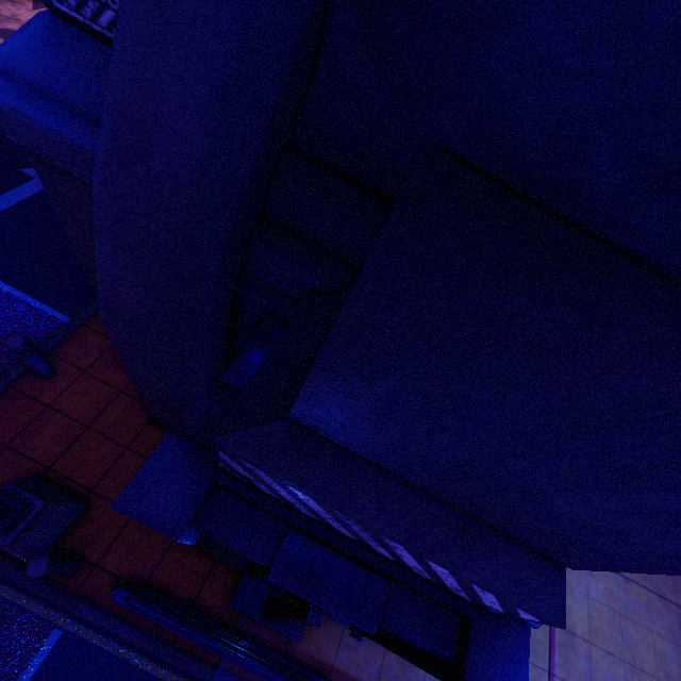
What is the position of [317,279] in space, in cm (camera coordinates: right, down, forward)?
(-21, -57, 318)

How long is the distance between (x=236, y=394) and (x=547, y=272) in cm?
348

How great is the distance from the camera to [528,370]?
1090mm

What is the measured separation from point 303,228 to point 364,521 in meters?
2.55

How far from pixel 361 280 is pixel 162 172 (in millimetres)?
2069

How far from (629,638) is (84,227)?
11317mm

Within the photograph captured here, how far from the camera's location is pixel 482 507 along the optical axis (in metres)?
2.05

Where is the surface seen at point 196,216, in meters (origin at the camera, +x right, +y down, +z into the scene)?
(-1.05, -0.90, 2.47)

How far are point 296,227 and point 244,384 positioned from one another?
5.93 feet

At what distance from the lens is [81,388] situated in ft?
18.5

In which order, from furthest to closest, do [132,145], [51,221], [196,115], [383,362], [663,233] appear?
[51,221] > [132,145] > [196,115] > [383,362] > [663,233]

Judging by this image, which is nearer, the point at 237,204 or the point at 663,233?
the point at 663,233

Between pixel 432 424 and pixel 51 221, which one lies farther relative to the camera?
pixel 51 221

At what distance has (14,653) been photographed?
13.6 feet

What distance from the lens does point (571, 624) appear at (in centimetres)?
607

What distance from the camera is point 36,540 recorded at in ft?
13.9

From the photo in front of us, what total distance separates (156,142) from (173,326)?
1448mm

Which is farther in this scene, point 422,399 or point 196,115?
point 196,115

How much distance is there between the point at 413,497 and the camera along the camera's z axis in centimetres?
232

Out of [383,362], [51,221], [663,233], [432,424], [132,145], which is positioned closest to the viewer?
[663,233]

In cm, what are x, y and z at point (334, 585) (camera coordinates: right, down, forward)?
(-5, 225, 312)

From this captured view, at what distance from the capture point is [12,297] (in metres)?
6.25

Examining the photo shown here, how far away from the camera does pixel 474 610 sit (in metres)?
3.25
